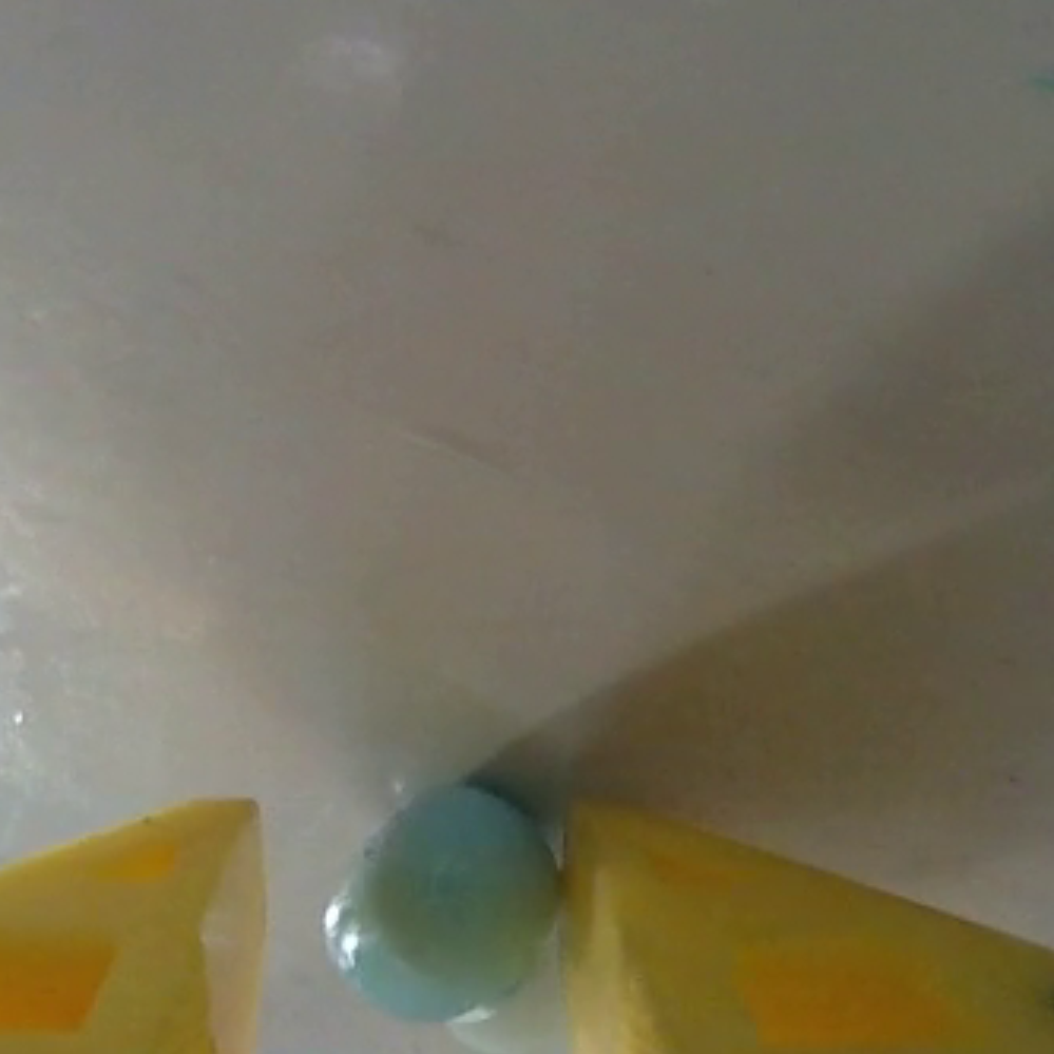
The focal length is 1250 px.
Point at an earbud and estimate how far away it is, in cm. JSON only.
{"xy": [451, 900], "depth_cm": 8.7}
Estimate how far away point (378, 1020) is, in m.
0.128
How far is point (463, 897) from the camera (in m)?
0.088
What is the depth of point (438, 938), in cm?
8.7
